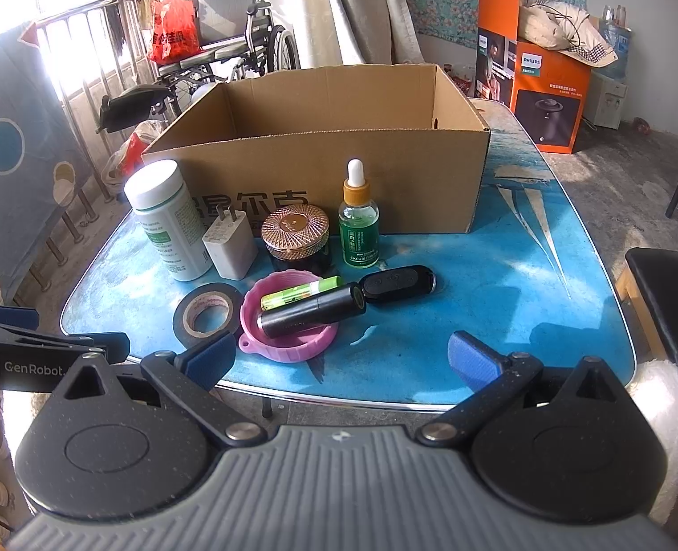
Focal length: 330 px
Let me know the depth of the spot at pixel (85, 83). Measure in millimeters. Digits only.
1084
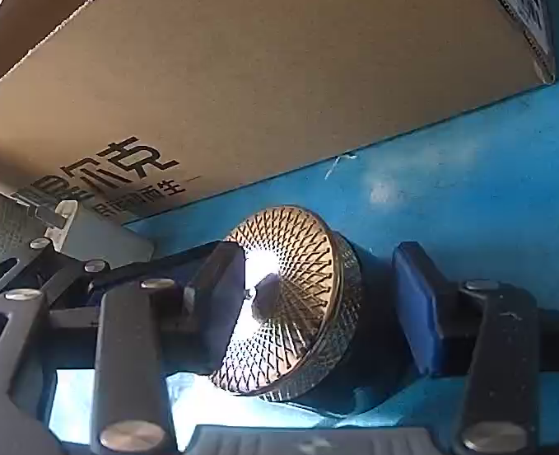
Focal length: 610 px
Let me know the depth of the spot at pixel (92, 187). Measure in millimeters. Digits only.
309
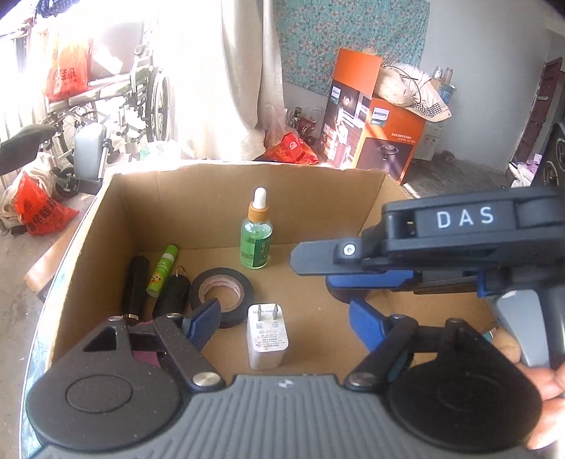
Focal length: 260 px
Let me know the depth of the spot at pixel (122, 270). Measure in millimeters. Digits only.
246
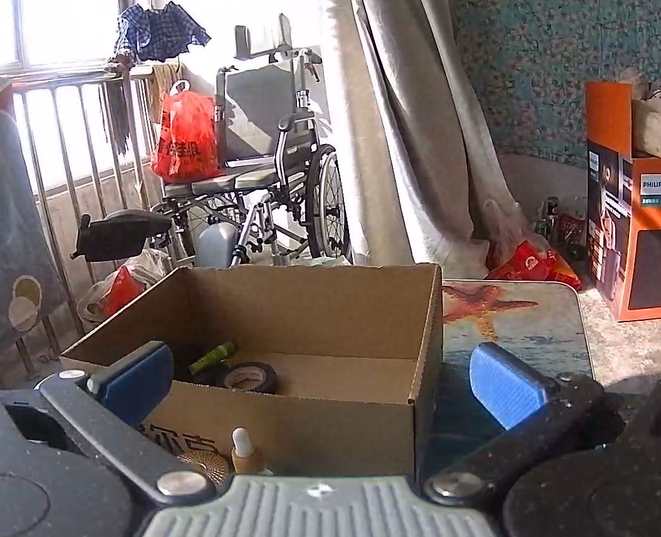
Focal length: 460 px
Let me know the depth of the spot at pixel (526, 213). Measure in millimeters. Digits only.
2016
